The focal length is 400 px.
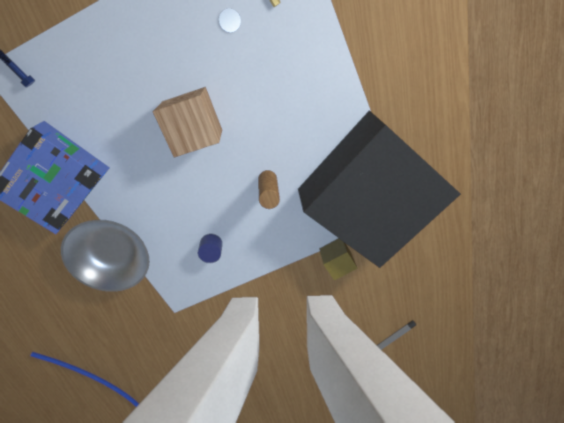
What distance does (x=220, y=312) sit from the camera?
58.5 cm

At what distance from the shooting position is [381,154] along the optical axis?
1.364 feet

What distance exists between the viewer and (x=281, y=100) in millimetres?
449

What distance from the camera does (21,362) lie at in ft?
1.983

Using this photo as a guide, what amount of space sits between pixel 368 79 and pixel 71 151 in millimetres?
340

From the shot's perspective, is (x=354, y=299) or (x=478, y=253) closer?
(x=354, y=299)

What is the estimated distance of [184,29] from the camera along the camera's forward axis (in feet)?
1.343

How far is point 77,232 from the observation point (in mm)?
488

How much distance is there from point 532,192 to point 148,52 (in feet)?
4.001

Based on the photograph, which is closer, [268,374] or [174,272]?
[174,272]

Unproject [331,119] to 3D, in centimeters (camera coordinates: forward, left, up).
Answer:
(46.2, -5.8, 10.8)

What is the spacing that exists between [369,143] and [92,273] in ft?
1.276

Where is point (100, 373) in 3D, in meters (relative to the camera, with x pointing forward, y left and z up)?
(0.625, 0.288, -0.256)

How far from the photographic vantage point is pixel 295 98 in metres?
0.449

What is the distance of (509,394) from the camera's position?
1656mm

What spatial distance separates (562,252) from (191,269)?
4.359 ft

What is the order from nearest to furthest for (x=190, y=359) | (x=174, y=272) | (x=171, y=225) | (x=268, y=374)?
(x=190, y=359)
(x=171, y=225)
(x=174, y=272)
(x=268, y=374)
